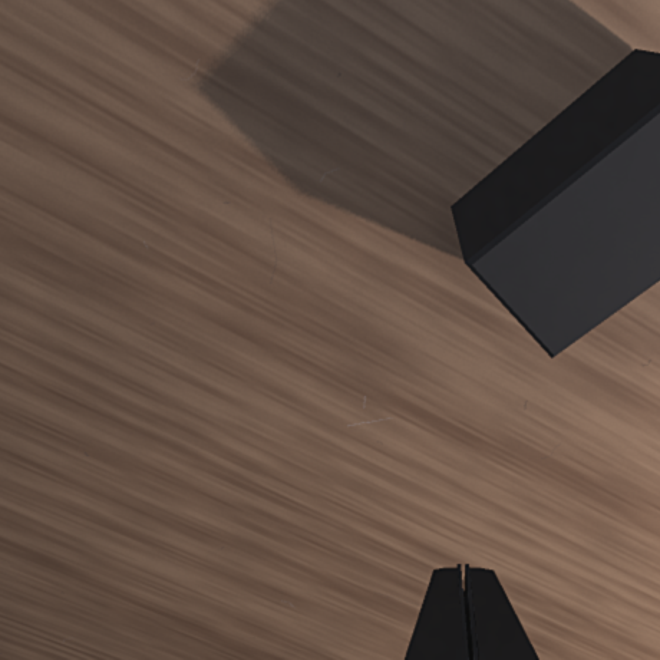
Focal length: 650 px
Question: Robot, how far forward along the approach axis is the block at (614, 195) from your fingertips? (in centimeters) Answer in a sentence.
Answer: To be level with the block at (614, 195), the gripper must still advance 6.3cm.

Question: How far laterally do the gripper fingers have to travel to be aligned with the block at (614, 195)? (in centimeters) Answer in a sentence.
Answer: The left/right gap between the gripper fingers and the block at (614, 195) measures 3.9cm right.

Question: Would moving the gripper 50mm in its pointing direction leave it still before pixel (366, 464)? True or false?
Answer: true

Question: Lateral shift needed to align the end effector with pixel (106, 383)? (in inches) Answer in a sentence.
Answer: Measured sideways from the fingers, the position of pixel (106, 383) is 5.0in left.

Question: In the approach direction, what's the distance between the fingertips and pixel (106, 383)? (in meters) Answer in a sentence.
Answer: Only counting the approach direction, pixel (106, 383) is forward of the fingertip plane by 0.115m.

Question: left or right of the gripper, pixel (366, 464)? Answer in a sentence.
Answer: Compared with the jaws, pixel (366, 464) is off to the left.

